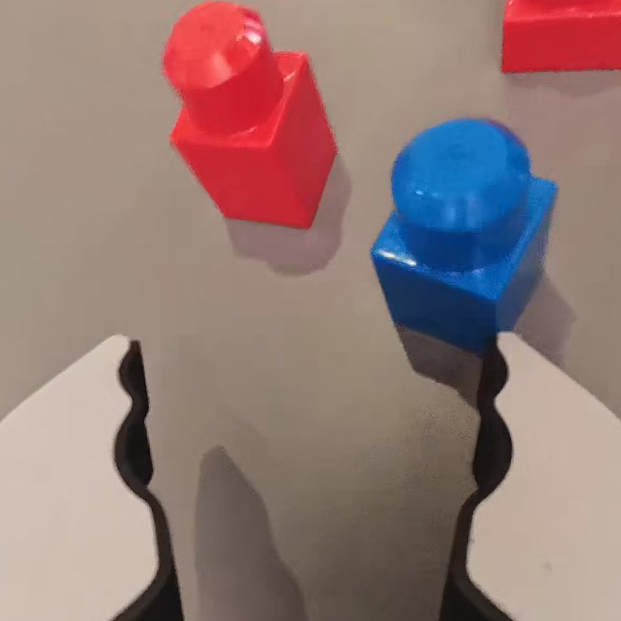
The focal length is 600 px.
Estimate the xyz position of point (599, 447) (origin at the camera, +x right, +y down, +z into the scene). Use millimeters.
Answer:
(44, 22, 89)

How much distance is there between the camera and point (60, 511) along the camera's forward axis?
0.078 metres

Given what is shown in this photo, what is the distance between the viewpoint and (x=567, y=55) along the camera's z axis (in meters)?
0.184

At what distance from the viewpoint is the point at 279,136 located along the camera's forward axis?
16.2 centimetres

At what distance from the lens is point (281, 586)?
0.481 ft

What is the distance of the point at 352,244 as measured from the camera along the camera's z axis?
0.185 m

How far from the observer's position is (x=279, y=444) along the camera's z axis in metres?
0.163

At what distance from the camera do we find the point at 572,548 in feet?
0.235

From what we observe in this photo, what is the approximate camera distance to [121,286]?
0.662 feet

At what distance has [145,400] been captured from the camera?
0.392 ft
